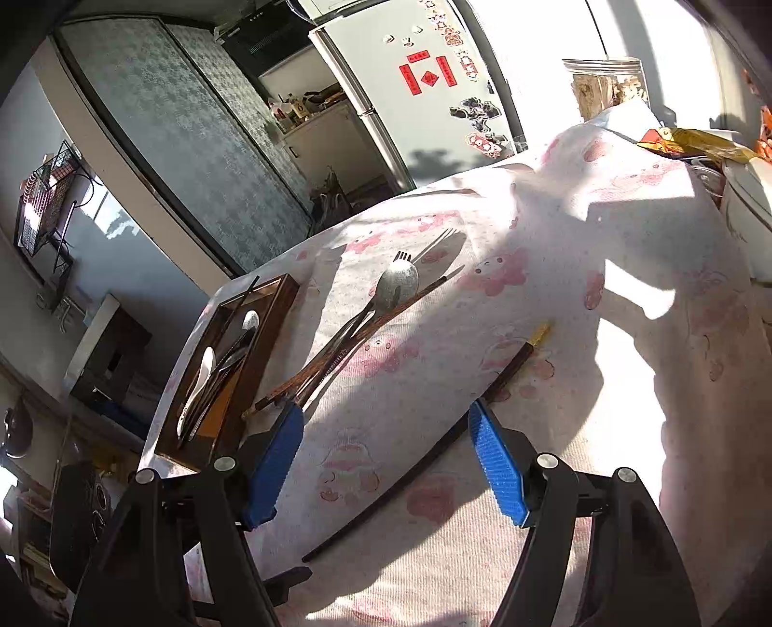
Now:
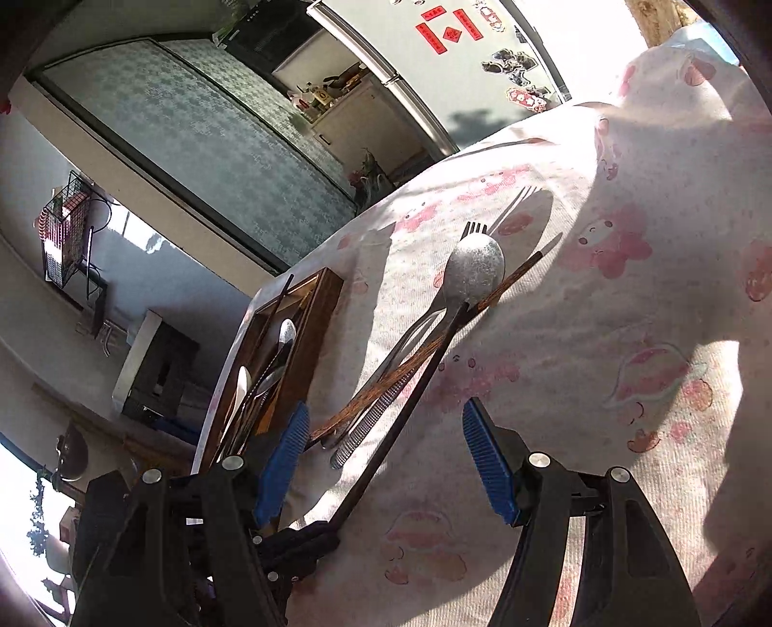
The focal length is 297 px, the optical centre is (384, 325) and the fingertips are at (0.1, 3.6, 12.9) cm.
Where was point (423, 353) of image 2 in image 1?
[355, 339]
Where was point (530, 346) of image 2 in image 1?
[428, 336]
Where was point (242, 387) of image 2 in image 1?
[206, 365]
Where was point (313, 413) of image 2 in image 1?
[270, 382]
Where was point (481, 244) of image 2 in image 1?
[405, 268]
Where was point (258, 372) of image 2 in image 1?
[222, 352]
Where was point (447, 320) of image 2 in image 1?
[375, 318]
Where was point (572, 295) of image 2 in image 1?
[462, 306]
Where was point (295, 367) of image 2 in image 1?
[257, 347]
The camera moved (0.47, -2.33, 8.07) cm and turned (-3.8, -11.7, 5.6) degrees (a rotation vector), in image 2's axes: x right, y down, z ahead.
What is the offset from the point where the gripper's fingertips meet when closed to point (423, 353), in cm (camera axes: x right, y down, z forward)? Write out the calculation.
In image 1: (355, 339)
Lens distortion: small
Without the rotation = (355, 339) rotated by (3.8, 11.7, -5.6) degrees = (416, 319)
Shift in y = 319 - 353 = -34 px
Pixels from centre = 319 - 325 = -6 px
Depth = (focal length · move down - pixels from centre · move ahead) / shift = (297 · (-2.33) - (-6) · 8.07) / (-34) = (-692.01 - (-48.42)) / (-34) = -643.59 / (-34) = 18.9 cm
Right of the camera = (x - centre x) · depth / focal length = (423 - 384) · 18.9 / 297 = 2.5 cm
Down from the camera = (y - centre y) · depth / focal length = (353 - 325) · 18.9 / 297 = 1.8 cm
Offset = (right, down, depth) - fingertips = (2.5, 1.8, 18.9) - (0.1, 3.6, 12.9) = (2.4, -1.8, 6.0) cm
Between the fingers? no
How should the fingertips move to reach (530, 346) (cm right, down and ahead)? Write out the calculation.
In image 1: (428, 336)
Lens distortion: too large to triangulate
Estimated depth ≈ 14.4 cm
Right of the camera ≈ 7.7 cm
Down from the camera ≈ 1.1 cm
Offset = (right, down, depth) - fingertips = (7.7, 1.1, 14.4) - (0.1, 3.6, 12.9) = (7.6, -2.5, 1.5) cm
Between the fingers? no
